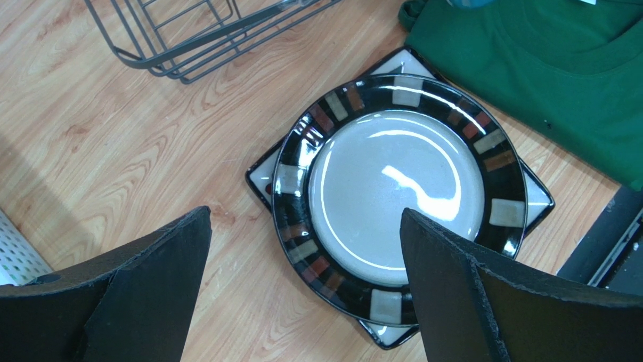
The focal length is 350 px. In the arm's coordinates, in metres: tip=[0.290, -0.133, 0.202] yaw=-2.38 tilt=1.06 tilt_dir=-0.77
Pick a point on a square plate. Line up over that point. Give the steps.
Square plate: at (263, 176)
Going straight down, the gripper lands at: (319, 230)
Gap right in the image ≈ -0.054 m
Gap up in the image ≈ 0.050 m
Image right, in the arm's axes = (cos(yaw), sin(yaw)) = (cos(-2.38), sin(-2.38)) = (-0.724, -0.690)
Image up, in the arm's axes = (-sin(yaw), cos(yaw)) = (0.690, -0.724)
Move = gap right × image right + gap up × image up = -0.054 × (-0.724, -0.690) + 0.050 × (0.690, -0.724) = (0.074, 0.001) m
New position = tip + move = (0.290, -0.133) + (0.074, 0.001) = (0.364, -0.132) m
Length of the move = √(0.074² + 0.001²) = 0.074 m
Lined up before the move (within 0.02 m)? 0.074 ≥ 0.02, so no
